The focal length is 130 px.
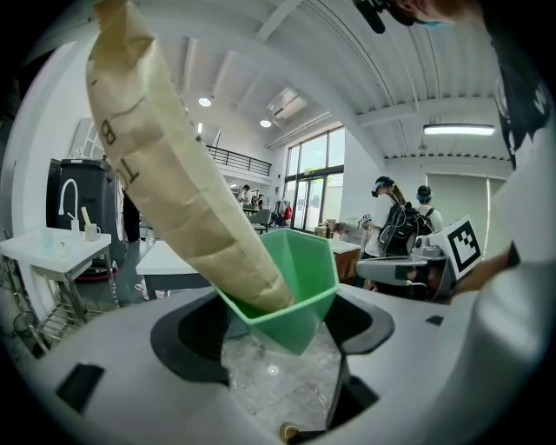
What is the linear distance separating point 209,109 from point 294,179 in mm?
5329

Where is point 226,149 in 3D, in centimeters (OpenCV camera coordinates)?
(-253.8, -355.9, 568.6)

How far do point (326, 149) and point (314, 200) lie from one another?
7.078 ft

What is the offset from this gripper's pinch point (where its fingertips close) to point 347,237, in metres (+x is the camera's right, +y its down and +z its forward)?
(1.896, 0.391, 3.259)

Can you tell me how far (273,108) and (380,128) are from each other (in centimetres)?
425.0

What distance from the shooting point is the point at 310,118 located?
14.763 ft

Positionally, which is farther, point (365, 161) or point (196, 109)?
point (196, 109)

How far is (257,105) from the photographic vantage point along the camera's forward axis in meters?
4.63

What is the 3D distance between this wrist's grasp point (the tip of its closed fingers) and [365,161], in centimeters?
446.3

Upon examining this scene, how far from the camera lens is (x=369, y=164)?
3.16 meters

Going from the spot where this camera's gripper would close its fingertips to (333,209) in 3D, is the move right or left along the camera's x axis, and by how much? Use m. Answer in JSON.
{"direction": "right", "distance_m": 1.994}

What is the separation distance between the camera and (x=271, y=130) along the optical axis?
621.8 centimetres

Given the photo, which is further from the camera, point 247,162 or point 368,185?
point 247,162

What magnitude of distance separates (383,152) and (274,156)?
5.40 m

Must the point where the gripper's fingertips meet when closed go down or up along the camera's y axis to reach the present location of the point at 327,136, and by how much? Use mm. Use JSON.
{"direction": "up", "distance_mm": 3602}

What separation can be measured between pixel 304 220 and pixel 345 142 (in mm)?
3407

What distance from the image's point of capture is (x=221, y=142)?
553.4cm

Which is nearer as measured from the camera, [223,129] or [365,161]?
[365,161]

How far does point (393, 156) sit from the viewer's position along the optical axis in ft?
8.24

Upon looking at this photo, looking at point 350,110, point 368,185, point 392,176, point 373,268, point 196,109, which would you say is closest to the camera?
point 373,268

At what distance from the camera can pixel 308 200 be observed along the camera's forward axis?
18.052 ft

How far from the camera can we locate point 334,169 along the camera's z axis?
4.46 meters

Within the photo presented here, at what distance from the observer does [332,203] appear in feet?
15.12

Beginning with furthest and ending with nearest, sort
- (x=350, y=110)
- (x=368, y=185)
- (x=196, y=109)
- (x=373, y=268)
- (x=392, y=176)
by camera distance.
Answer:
(x=196, y=109) > (x=368, y=185) > (x=392, y=176) > (x=350, y=110) > (x=373, y=268)

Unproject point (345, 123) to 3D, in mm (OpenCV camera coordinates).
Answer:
(1081, -1582, 1687)

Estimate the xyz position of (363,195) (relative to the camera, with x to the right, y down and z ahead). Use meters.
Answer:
(2.452, -0.741, 3.346)

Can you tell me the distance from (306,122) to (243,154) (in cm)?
336.4
